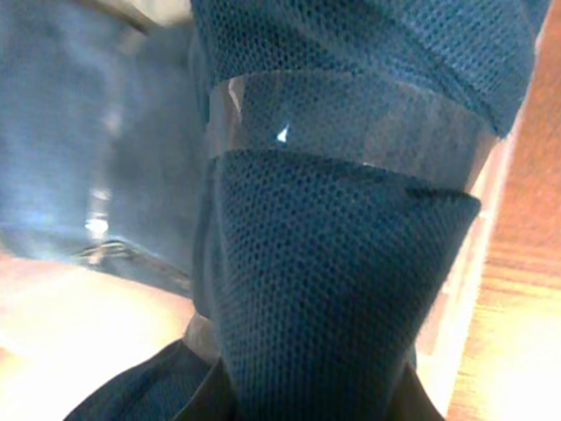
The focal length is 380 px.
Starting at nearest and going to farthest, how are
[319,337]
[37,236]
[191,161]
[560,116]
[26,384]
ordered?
[319,337]
[191,161]
[560,116]
[37,236]
[26,384]

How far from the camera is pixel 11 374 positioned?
424 mm

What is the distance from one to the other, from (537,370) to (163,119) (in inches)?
12.44

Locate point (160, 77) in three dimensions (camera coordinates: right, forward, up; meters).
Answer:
(-0.074, 0.236, 0.083)

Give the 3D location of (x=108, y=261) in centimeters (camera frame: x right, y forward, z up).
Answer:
(-13.7, 30.4, -4.1)

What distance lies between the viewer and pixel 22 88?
263 millimetres

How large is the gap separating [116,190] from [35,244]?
0.108m

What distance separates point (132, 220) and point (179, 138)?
7.3 centimetres

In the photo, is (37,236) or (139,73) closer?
(139,73)

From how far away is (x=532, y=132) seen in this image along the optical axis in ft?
0.878

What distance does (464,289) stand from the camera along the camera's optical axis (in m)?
0.285

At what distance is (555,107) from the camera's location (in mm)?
263

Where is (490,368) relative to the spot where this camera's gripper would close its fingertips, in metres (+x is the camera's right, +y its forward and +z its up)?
(0.157, 0.186, -0.085)

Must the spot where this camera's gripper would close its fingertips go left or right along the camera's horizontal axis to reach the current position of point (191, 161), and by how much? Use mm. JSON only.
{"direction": "left", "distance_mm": 57}

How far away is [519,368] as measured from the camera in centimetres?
27.6

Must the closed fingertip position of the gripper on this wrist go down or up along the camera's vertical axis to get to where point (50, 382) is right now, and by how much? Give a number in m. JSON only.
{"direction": "down", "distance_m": 0.151}

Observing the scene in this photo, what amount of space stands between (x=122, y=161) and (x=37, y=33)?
4.03 inches

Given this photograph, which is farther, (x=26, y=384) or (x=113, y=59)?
(x=26, y=384)

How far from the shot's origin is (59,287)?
0.399 m

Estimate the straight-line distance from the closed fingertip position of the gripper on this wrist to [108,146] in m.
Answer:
0.217

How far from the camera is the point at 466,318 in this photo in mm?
285

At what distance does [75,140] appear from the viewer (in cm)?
26.5

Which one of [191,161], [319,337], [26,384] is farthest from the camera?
[26,384]

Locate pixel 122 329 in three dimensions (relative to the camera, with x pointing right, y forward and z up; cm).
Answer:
(-15.6, 37.6, -11.7)

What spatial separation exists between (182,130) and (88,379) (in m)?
0.306

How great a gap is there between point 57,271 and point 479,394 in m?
0.408
